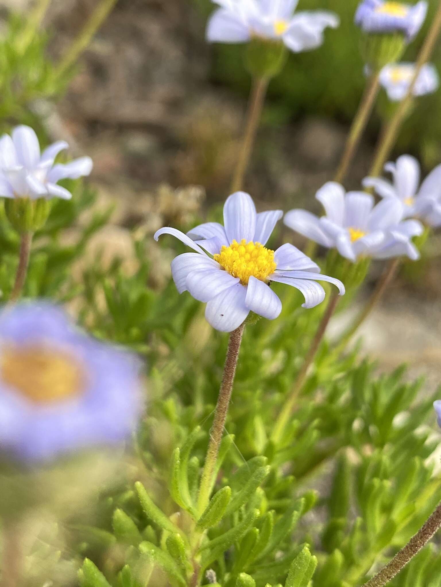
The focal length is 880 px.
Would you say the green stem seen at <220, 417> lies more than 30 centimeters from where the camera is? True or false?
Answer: false
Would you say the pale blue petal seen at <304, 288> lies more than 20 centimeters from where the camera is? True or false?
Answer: false
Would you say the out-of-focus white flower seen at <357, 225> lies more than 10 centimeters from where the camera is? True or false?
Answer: true
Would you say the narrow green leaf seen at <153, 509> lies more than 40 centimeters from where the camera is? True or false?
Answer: false
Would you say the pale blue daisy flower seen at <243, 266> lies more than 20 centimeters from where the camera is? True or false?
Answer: false
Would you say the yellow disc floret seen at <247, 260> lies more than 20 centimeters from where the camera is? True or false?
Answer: false
